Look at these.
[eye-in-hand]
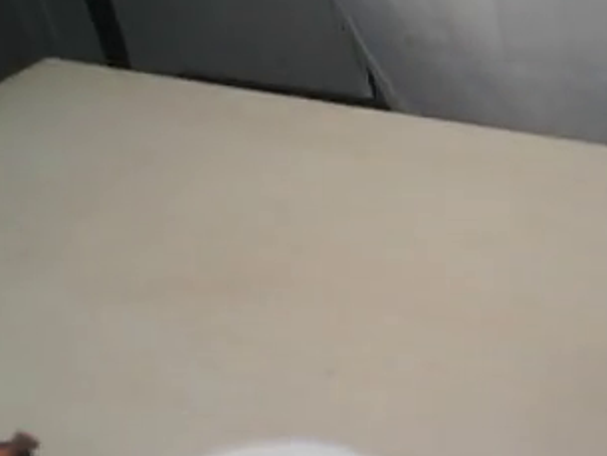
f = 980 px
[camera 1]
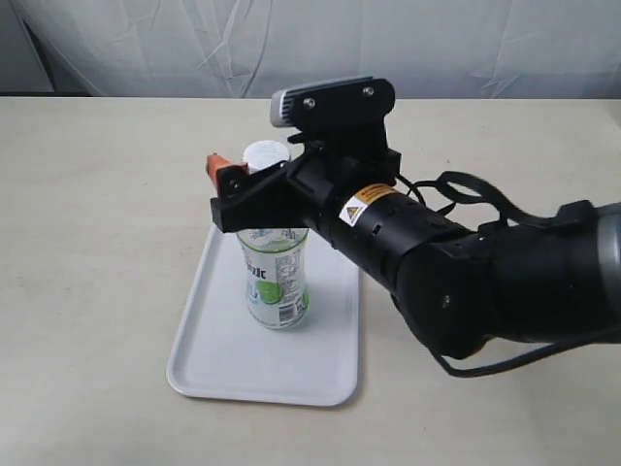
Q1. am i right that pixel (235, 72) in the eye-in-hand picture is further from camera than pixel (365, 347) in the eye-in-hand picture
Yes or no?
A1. Yes.

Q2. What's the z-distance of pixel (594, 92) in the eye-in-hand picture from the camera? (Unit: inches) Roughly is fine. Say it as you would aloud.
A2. Twenty-five inches.

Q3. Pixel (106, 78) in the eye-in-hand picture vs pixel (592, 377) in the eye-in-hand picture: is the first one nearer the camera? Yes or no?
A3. No.

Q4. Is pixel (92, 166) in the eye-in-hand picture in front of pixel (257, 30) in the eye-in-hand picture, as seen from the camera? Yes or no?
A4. Yes.

